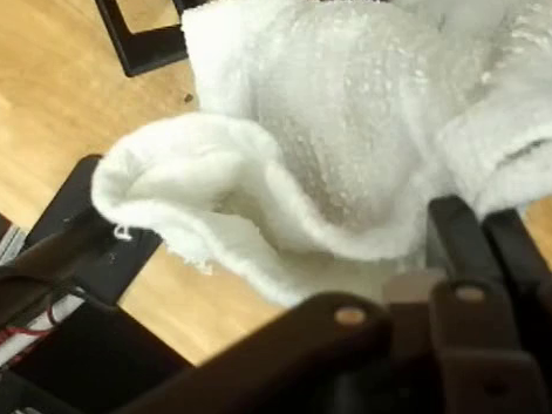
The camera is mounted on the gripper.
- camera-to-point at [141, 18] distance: 22in.
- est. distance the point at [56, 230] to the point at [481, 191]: 16in.
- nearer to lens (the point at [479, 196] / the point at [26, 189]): The point at [479, 196].
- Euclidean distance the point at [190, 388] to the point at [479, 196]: 3in.
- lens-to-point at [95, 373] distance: 47in.
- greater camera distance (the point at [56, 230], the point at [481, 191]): The point at [56, 230].
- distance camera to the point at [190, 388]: 4in.
